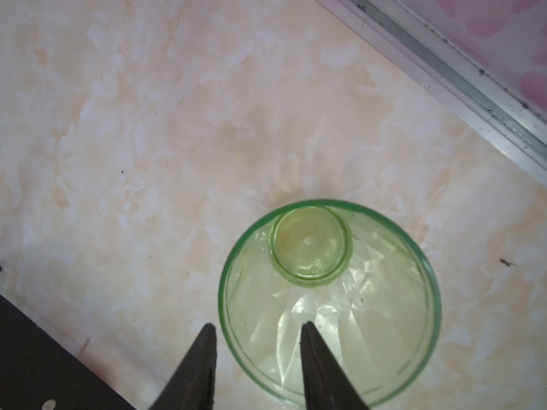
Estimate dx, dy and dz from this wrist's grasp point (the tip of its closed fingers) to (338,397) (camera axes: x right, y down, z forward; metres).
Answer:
(0.025, -0.005, -0.034)

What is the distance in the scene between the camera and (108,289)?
203mm

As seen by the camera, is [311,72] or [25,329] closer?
[311,72]

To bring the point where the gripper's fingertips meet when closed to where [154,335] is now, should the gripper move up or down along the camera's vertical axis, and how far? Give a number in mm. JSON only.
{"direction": "down", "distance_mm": 63}

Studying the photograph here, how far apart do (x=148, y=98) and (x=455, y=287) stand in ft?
0.878

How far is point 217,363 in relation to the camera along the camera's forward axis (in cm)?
20.3

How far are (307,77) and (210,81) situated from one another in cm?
7.2

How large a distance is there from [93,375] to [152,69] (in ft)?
0.825

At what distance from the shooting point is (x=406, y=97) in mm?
161

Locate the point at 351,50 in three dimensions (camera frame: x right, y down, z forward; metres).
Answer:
(0.052, -0.098, 0.160)

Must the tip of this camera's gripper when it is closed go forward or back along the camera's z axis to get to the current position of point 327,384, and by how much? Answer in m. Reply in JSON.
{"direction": "back", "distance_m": 0.030}

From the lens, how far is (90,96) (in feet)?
0.591

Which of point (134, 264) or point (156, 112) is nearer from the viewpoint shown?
point (156, 112)

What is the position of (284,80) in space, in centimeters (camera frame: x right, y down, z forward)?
(0.7, -8.4, 16.6)

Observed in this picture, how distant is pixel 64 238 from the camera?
201 millimetres

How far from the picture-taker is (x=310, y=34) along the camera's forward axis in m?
0.161

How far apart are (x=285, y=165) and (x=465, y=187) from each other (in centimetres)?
12.2

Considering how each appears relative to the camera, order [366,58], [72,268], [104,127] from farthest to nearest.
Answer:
[72,268]
[104,127]
[366,58]

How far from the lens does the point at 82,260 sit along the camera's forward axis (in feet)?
0.663

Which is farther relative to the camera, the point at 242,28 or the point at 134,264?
the point at 134,264

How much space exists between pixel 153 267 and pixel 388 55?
23.8 centimetres

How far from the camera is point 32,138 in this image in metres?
0.190

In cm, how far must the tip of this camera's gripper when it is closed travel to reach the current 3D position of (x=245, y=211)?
10.0

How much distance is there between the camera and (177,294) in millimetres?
197

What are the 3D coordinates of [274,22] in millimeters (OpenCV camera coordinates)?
(0, -120, 161)

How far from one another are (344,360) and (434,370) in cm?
7.7

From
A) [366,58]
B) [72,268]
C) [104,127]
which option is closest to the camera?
[366,58]
